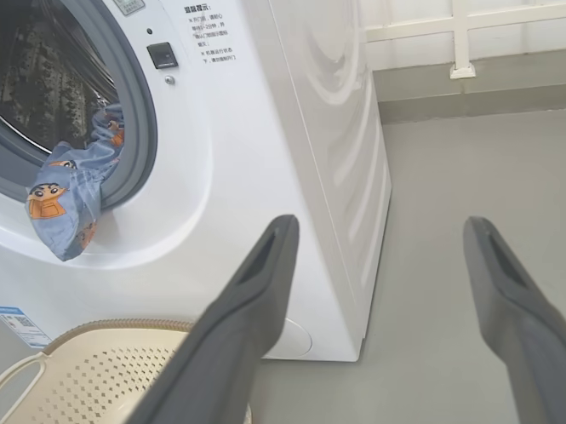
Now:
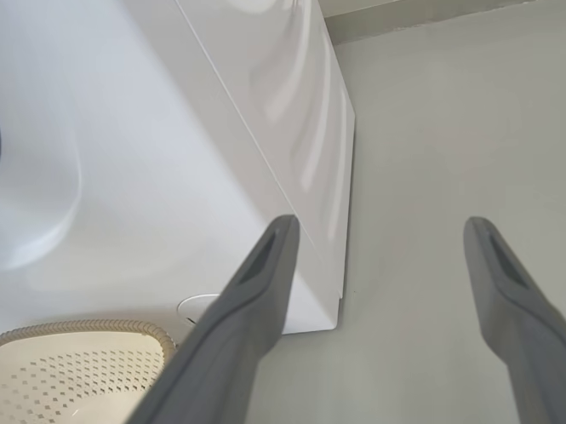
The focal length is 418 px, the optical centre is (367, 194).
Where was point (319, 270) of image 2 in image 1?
[352, 307]
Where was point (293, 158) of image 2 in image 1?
[346, 214]
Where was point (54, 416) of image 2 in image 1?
[106, 404]
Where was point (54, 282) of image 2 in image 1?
[145, 284]
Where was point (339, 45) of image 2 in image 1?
[385, 125]
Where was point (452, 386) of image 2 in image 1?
[451, 423]
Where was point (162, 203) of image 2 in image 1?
[254, 232]
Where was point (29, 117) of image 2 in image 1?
[179, 160]
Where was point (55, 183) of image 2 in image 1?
[178, 208]
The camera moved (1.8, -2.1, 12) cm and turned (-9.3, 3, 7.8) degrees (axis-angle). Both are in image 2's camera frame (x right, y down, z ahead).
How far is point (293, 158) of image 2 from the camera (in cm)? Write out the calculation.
In image 1: (346, 214)
Lens distortion: small
With the camera's turn undone = (346, 214) rotated by (9.3, -3, -7.8) degrees = (322, 150)
Disparity in x = 322 − 293 = 29 px
Pixels from centre = 322 − 367 = -45 px
Depth = (focal length × move right − pixels from centre × move ahead) / disparity = (418 × 1.8 − (-45) × 12) / 29 = (752.4 − (-540)) / 29 = 1292.4 / 29 = 44.6 cm
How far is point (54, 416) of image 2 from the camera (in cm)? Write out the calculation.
In image 1: (106, 404)
Lens distortion: too large to triangulate
Estimated depth ≈ 52.2 cm
